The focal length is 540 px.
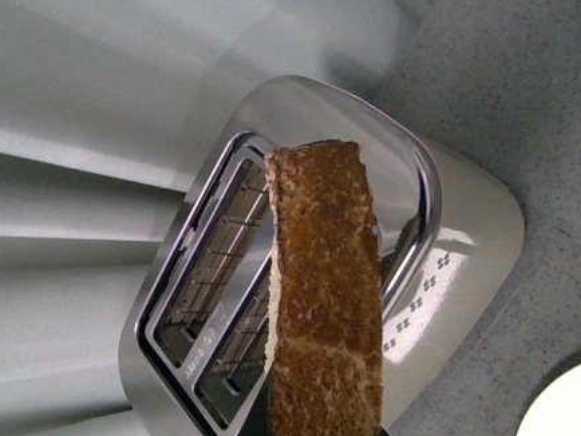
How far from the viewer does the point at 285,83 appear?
0.310 meters

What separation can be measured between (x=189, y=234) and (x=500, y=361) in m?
0.243

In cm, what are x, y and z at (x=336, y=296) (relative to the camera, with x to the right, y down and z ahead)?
(0.6, 1.1, 7.6)

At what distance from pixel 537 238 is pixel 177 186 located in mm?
269

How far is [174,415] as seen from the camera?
32.7 centimetres

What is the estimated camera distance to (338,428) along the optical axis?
2.77 inches

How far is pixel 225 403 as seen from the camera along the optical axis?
30.6 centimetres

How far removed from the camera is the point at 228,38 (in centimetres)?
39.6

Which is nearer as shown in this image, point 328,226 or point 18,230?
point 328,226

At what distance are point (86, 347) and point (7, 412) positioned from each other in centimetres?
13.0

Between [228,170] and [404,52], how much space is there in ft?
0.761

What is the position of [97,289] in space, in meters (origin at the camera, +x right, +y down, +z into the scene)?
(-0.153, 0.057, 0.408)

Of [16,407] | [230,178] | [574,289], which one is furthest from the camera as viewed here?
[16,407]

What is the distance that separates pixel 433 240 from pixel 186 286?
16.5cm

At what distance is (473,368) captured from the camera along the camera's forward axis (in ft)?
1.328

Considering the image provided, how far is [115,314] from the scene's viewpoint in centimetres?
41.7

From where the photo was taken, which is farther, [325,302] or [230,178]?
[230,178]

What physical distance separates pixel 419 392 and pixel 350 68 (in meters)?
0.274

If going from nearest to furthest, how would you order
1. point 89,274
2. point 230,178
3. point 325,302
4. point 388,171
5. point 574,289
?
point 325,302 → point 388,171 → point 230,178 → point 574,289 → point 89,274

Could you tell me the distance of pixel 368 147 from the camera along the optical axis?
27.1 centimetres

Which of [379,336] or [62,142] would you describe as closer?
[379,336]

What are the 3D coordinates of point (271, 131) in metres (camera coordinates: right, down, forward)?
(-0.012, -0.049, 0.309)

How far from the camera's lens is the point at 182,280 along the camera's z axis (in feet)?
1.119
